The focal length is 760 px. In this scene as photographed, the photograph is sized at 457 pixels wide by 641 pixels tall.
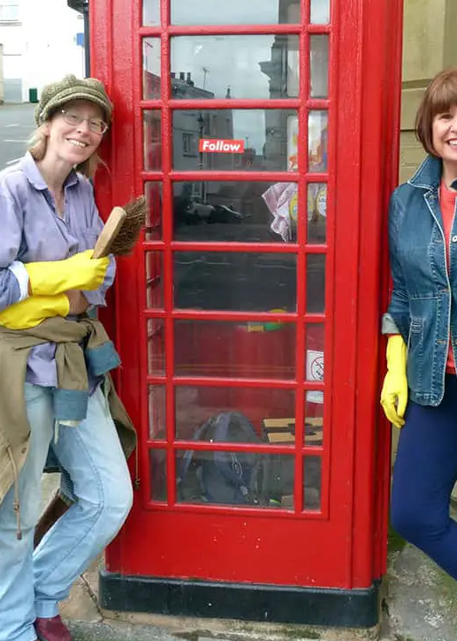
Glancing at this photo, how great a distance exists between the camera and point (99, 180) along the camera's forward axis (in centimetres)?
264

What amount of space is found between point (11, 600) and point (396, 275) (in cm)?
170

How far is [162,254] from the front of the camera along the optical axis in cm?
272

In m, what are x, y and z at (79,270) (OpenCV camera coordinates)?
(-0.45, -0.15, 2.32)

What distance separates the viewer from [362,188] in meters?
2.49

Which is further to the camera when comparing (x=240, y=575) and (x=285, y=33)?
(x=240, y=575)

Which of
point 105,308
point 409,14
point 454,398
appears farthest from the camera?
point 409,14

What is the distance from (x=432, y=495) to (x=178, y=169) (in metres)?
1.36

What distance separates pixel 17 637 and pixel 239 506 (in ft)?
2.85

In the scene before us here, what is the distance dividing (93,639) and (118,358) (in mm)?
1052

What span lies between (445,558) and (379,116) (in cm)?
145

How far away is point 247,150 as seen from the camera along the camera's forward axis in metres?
2.56

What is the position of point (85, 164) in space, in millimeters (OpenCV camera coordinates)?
(-476, -519, 2537)

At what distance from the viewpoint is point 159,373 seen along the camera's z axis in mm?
2808

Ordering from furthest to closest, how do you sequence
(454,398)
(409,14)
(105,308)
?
1. (409,14)
2. (105,308)
3. (454,398)

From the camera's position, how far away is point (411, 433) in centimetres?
246

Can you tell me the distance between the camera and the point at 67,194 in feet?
8.13

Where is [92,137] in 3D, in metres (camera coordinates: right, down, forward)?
(-0.43, -0.57, 2.38)

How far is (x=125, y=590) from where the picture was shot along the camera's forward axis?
9.66 ft

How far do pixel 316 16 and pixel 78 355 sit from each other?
52.4 inches

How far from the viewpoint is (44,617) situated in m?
2.79

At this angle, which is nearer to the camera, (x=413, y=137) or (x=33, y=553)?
(x=33, y=553)
